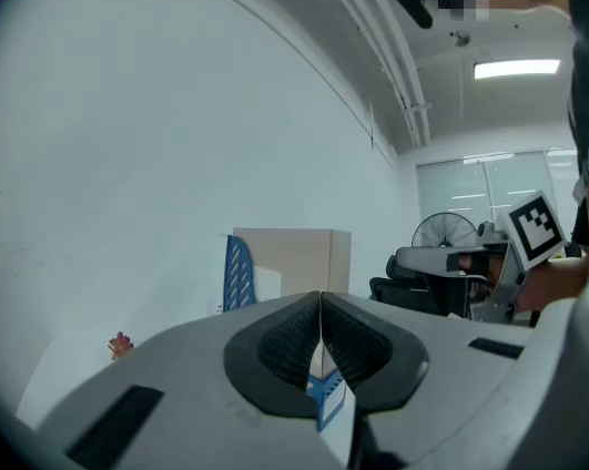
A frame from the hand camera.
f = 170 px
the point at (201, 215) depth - 0.471 m
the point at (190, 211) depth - 0.449 m
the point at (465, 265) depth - 0.128 m
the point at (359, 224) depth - 1.179 m
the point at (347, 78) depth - 1.127 m
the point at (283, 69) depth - 0.617 m
